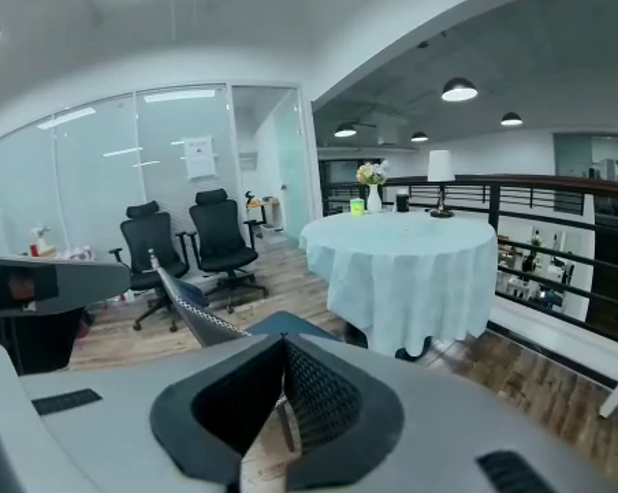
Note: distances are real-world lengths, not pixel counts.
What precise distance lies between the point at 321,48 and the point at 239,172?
1.93 m

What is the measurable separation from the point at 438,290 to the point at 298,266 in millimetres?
1955

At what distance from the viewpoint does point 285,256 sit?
296.8 centimetres

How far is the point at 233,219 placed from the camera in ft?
6.80

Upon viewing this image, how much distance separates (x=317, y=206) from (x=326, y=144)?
3306 millimetres

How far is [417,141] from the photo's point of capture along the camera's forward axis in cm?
565.7

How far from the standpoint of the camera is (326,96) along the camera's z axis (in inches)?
89.17

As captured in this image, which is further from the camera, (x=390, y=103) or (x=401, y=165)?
(x=401, y=165)

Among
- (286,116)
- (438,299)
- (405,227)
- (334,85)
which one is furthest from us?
(286,116)

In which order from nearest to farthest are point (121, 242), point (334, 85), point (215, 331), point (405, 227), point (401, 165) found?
point (215, 331), point (405, 227), point (121, 242), point (334, 85), point (401, 165)

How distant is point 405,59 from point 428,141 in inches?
127.06

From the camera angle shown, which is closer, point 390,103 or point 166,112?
point 166,112

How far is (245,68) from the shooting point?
194.9 centimetres

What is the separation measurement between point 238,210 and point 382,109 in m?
5.50

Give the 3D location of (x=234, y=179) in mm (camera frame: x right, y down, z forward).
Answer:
(-858, -776, 2210)

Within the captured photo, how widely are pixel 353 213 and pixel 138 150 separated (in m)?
2.27

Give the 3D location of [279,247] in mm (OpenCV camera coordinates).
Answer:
(-487, 27, 3406)

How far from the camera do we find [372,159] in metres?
6.71

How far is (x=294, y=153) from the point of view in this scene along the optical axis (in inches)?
110.01

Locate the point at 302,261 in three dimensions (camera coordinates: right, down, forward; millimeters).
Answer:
(-79, 200, 2710)

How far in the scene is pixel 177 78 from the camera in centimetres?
163.3

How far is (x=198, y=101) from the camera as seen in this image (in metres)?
1.82

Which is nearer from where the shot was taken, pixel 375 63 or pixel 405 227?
pixel 405 227
